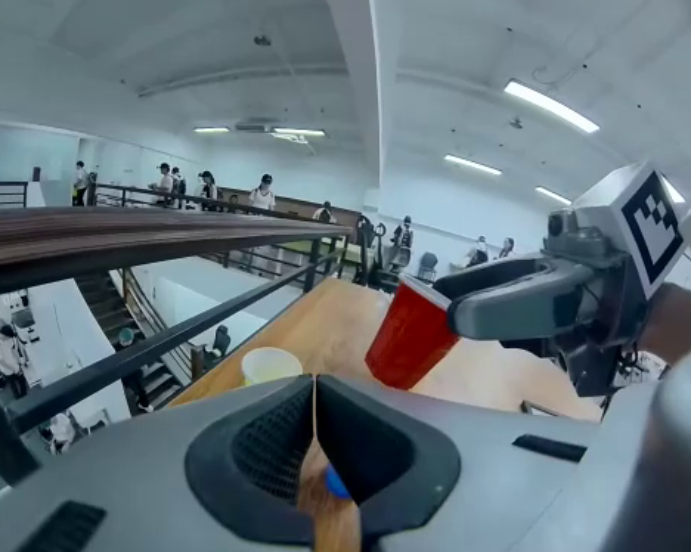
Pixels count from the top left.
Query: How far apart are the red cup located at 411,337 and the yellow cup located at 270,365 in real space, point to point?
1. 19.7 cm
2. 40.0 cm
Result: 1
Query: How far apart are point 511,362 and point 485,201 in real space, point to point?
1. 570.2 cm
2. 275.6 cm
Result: 1
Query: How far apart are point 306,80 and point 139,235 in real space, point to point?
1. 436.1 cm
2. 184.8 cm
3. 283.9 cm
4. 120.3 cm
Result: 1
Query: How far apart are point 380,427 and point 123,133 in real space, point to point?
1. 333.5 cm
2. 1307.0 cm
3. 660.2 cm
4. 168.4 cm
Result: 3
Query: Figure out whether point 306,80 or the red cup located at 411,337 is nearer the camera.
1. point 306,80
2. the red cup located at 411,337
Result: 2
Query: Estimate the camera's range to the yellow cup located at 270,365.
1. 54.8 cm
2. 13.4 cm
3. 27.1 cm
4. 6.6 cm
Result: 3
